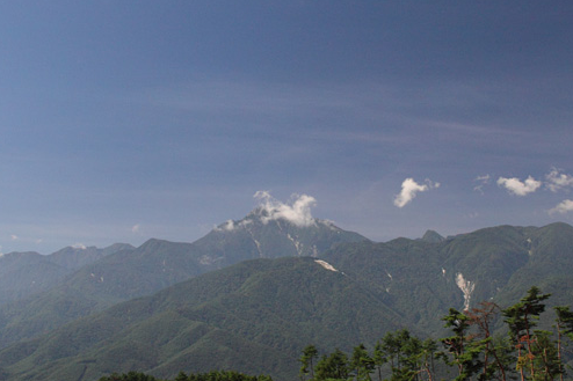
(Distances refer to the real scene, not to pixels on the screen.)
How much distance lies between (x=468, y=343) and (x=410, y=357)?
18.5m

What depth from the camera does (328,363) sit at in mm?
76428

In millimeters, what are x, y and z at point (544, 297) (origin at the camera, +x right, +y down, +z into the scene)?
(24677, 10311, 52267)

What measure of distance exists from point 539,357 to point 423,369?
51.1 ft

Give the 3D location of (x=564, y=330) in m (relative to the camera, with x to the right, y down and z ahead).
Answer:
(30.59, 15.58, 60.27)

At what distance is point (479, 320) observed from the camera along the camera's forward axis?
55070mm

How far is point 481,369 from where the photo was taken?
6037 cm

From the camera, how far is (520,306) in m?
56.1

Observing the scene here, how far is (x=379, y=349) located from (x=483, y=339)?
80.1 ft

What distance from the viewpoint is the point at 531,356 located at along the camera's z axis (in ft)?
176

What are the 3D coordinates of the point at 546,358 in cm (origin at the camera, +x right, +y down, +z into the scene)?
(2973, 1934, 6247)

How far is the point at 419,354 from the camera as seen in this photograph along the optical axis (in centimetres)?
7226

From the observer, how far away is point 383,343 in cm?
7829

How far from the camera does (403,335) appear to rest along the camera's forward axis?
77.4 metres

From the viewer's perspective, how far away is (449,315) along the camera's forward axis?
59.7 m
